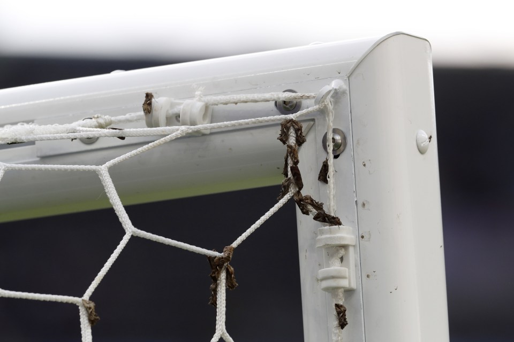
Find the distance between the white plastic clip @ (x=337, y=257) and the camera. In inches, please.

36 in

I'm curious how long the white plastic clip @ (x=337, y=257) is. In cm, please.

6 cm

